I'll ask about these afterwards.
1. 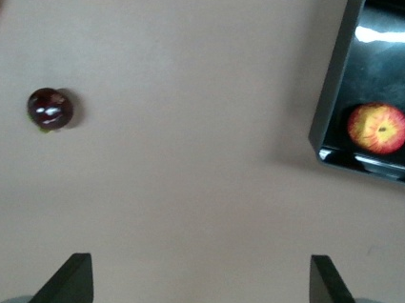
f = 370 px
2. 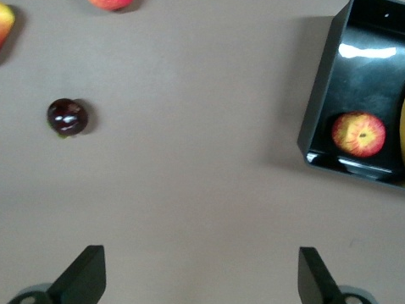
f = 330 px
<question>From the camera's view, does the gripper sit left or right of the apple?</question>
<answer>Left</answer>
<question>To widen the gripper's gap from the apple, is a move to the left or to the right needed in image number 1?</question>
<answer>Left</answer>
